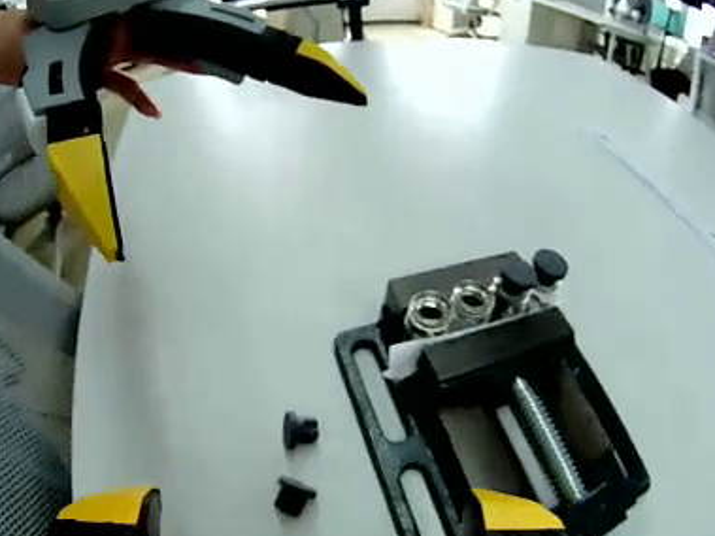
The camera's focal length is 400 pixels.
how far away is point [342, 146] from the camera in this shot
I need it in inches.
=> Around 15.2 in.
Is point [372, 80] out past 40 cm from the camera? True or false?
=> True.
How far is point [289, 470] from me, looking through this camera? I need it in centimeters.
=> About 16.8 cm from the camera.
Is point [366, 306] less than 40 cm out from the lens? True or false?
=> True.
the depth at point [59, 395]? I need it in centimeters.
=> About 20.3 cm from the camera.
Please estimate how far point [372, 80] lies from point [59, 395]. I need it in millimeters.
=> Looks like 538 mm.
